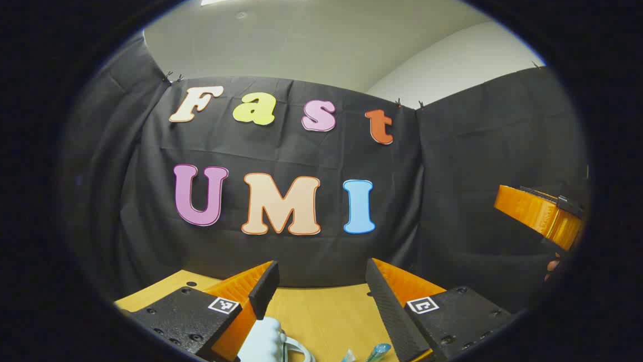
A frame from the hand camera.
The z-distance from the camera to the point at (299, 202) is 72cm.
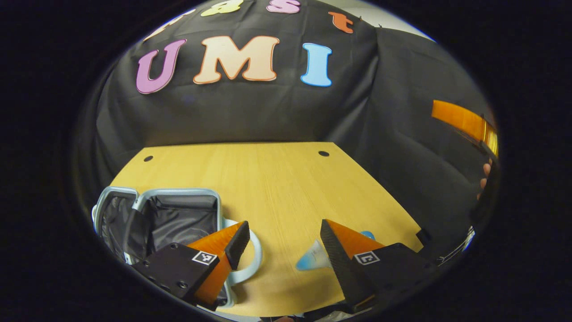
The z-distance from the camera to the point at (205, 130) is 54cm.
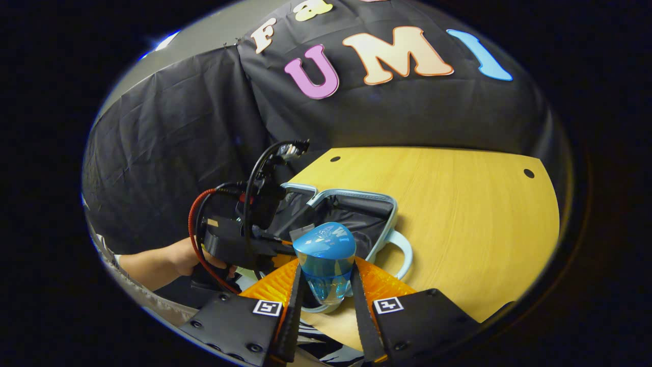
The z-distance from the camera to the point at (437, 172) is 45cm.
